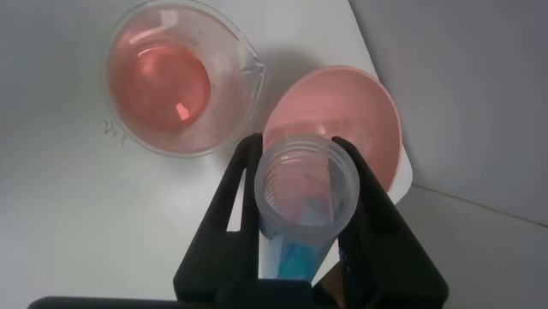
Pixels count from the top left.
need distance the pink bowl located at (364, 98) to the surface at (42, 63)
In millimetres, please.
Somewhere around 258 mm.
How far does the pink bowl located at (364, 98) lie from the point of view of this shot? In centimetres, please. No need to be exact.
26 cm or so.
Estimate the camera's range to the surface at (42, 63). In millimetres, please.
The surface at (42, 63) sits about 195 mm away.
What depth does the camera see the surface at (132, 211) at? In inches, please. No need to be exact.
Its depth is about 9 in.
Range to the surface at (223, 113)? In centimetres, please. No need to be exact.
About 26 cm.
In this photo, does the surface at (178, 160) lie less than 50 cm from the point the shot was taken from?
yes
